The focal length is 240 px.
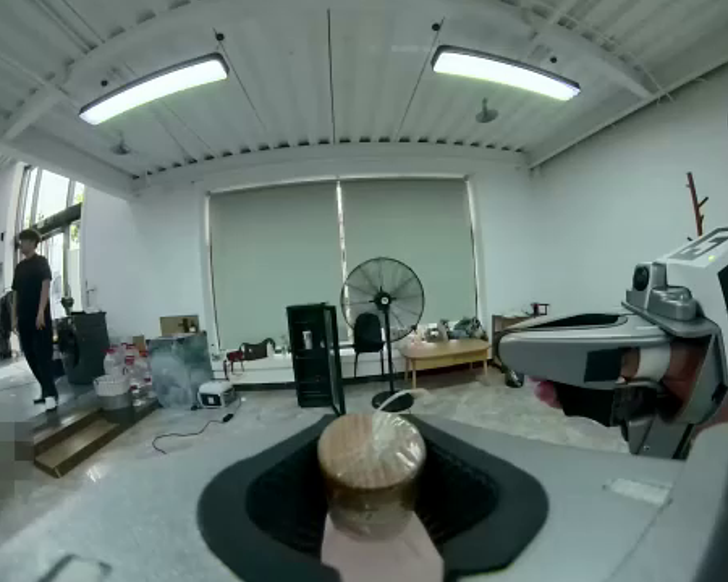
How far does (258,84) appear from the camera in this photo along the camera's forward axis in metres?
1.538

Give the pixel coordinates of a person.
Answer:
[33,311]

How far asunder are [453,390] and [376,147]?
2846mm

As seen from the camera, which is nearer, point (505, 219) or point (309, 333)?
point (309, 333)

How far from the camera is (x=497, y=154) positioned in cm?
274.1

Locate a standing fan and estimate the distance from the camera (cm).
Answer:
(380, 304), 215.6 cm

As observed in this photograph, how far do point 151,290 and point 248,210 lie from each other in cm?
163.3

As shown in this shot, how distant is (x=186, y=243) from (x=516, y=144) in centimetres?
434.6

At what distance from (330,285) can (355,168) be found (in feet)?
4.711

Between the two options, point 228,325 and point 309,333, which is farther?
point 228,325

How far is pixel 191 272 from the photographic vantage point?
2.602m

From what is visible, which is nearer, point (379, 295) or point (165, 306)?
point (379, 295)

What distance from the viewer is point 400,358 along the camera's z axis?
2.847 m

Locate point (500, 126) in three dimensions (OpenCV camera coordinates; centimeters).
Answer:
(153.7, -186.6, 226.5)

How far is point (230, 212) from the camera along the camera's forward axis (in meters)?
2.818

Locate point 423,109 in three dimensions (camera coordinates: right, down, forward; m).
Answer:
(0.576, -1.790, 2.058)

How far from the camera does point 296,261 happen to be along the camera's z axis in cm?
289.1

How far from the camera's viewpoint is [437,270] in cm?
300.1

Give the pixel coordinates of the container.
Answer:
(371, 472)

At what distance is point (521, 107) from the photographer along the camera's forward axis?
6.135ft
